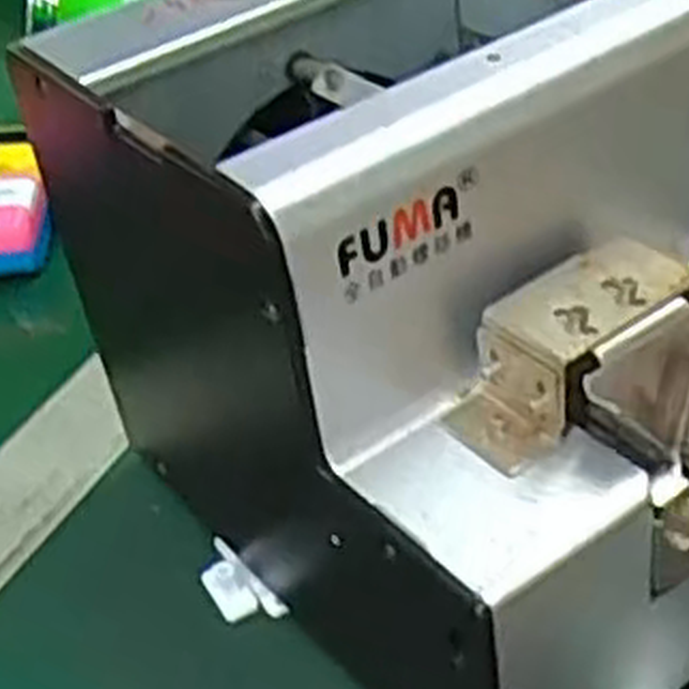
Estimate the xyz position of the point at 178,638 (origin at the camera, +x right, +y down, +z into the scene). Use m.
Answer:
(-0.046, 0.081, 0.341)

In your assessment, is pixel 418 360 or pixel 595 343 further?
pixel 418 360

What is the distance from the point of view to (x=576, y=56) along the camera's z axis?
10.70 inches

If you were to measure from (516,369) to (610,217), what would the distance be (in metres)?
0.059

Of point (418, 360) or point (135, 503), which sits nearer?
point (418, 360)

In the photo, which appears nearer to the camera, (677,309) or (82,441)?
(677,309)

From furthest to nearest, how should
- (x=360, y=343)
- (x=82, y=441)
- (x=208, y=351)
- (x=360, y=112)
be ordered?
(x=82, y=441) → (x=208, y=351) → (x=360, y=343) → (x=360, y=112)

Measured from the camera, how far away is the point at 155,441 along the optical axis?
38.5 centimetres

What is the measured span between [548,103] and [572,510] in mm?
88

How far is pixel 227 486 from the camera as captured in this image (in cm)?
36.1

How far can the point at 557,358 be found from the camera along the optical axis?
257mm

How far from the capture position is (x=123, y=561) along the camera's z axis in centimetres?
36.9

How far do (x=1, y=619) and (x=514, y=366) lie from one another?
7.00 inches

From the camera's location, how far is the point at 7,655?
0.345m

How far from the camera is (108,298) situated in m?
0.362

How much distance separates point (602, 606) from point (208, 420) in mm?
133

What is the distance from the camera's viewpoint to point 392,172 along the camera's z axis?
0.248 metres

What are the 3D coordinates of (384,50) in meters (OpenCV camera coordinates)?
(0.011, -0.079, 0.338)

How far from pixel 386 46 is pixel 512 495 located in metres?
0.139

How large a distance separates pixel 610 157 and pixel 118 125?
0.114 m

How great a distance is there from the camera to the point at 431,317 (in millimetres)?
286

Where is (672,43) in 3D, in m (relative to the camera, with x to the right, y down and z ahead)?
(0.074, -0.068, 0.280)

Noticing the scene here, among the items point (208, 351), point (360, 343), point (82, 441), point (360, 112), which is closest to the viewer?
point (360, 112)
